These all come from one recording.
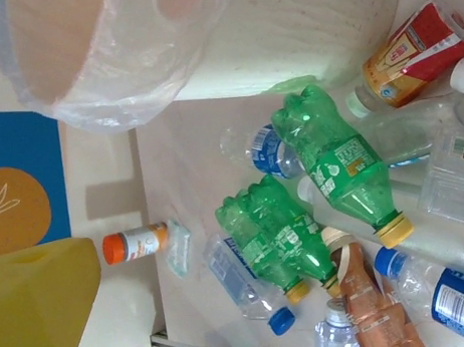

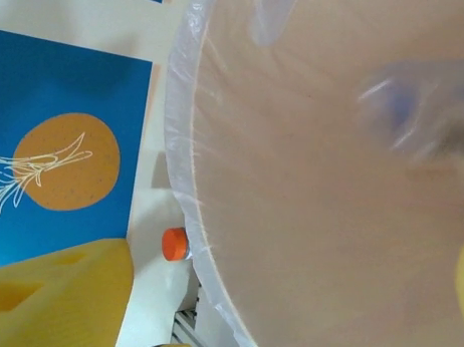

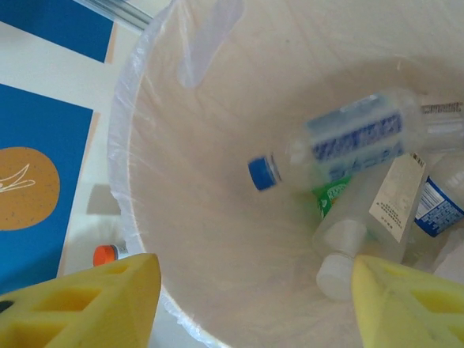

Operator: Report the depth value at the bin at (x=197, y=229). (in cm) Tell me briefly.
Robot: Maybe 25.6 cm.
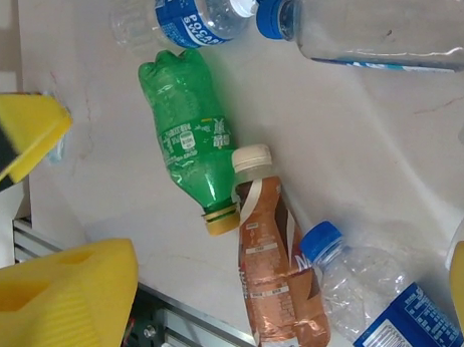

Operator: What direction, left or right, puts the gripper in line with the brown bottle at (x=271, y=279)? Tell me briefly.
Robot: Left, no doubt.
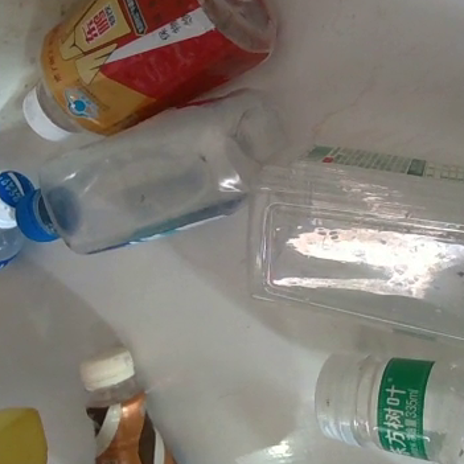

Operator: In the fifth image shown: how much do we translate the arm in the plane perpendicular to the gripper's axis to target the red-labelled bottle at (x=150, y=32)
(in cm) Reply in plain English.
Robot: Needs 4.2 cm to the left and 5.8 cm up to point at the red-labelled bottle at (x=150, y=32).
